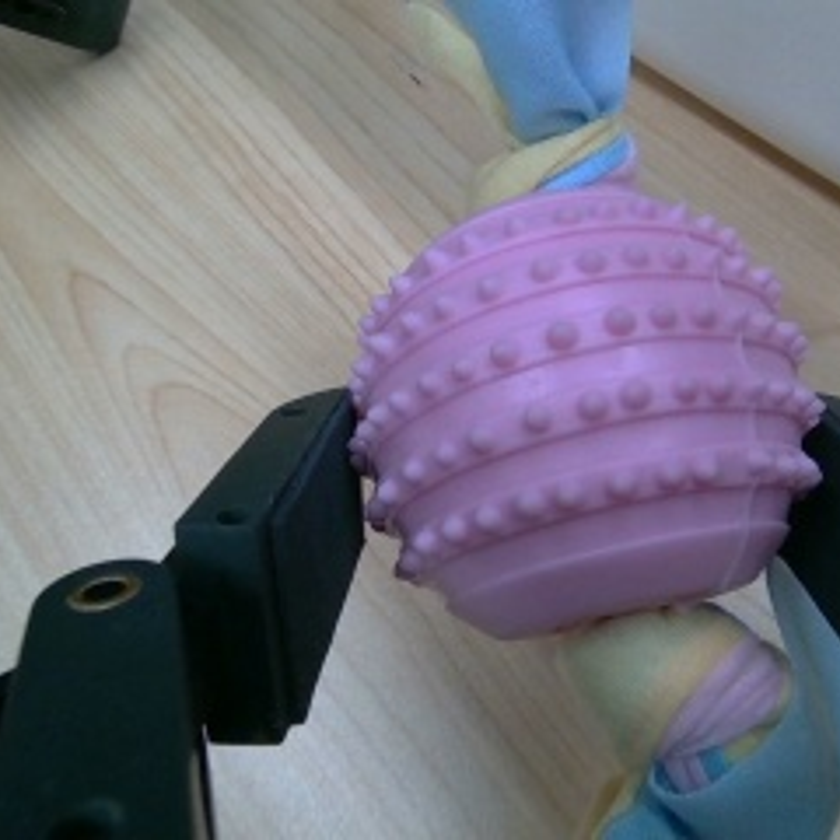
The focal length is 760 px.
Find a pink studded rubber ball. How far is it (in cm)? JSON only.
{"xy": [582, 400], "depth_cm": 7.4}
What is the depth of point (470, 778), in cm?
14.5
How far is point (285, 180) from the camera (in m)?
0.21
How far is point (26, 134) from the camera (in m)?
0.22
